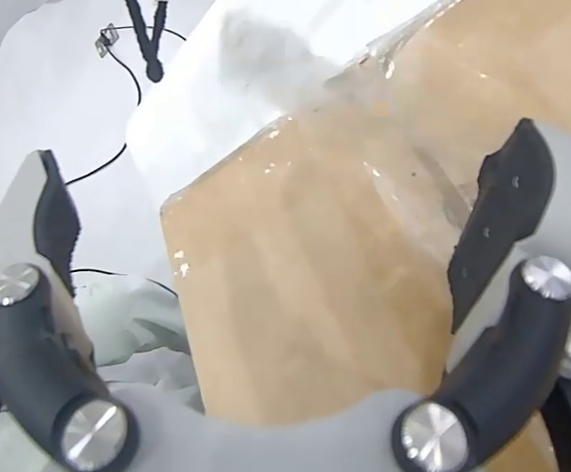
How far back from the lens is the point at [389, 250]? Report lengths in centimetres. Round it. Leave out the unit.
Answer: 15
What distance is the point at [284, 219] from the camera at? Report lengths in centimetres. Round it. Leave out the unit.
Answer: 17
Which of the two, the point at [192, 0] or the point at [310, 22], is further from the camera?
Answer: point at [192, 0]
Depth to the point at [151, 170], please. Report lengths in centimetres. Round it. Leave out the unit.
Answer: 44
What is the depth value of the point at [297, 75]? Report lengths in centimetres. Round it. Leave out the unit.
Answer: 35
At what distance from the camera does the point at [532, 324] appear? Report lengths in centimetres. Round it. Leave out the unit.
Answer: 7
